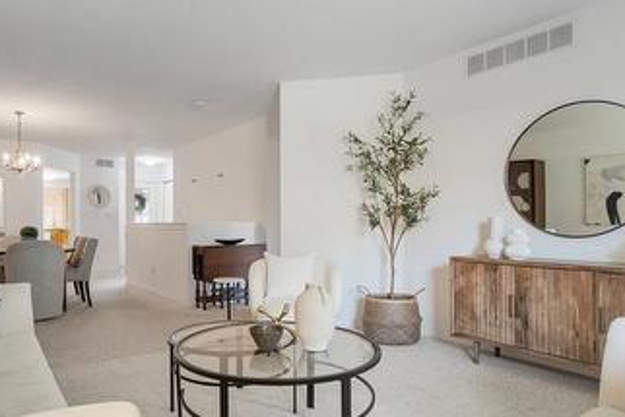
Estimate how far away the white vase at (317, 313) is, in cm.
205.9
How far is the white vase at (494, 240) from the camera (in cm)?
336.1
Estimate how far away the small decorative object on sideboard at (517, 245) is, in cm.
321.1
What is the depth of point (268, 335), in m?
2.141
